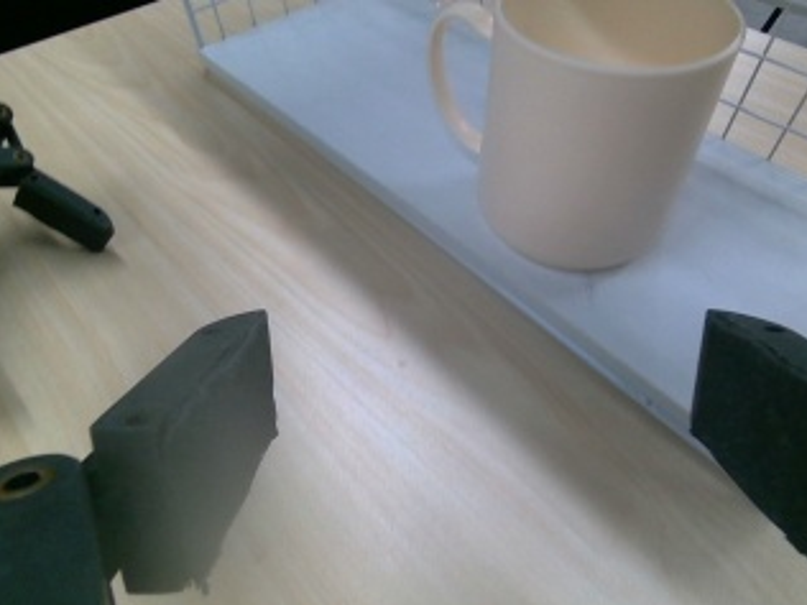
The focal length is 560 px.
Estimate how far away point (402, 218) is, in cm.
27.4
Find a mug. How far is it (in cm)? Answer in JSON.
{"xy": [596, 126], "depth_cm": 17.5}
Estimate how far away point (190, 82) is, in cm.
35.2
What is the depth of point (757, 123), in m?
0.307
